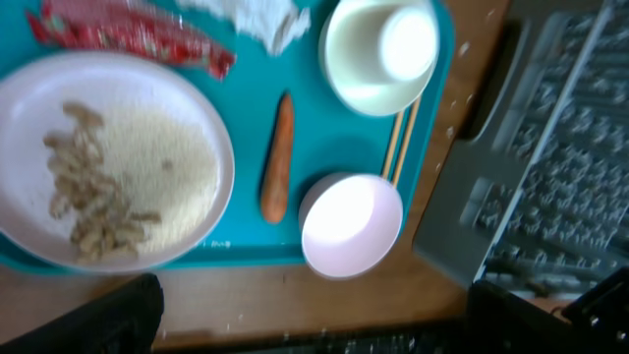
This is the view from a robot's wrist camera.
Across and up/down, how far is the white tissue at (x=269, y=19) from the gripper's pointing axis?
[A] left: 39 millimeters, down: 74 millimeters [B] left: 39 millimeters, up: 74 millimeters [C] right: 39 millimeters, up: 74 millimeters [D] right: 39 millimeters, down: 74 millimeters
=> [B]
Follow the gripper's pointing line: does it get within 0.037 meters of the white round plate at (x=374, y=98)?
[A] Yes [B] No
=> [B]
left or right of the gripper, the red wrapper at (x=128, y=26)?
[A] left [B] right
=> [A]
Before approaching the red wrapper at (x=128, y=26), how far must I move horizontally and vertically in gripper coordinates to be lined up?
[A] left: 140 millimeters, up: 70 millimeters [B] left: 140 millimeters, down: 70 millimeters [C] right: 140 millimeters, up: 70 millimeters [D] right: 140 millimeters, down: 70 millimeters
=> [A]
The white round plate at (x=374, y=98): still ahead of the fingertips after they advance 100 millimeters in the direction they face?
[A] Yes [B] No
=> [A]
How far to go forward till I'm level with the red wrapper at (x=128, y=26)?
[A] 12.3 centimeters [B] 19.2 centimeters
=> [B]
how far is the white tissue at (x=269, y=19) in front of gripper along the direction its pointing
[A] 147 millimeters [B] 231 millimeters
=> [B]
